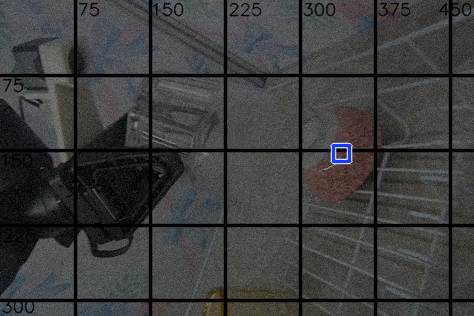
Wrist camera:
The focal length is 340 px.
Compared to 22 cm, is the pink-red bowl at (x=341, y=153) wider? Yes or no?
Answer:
No
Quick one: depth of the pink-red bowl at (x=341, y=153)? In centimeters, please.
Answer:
37.8 cm
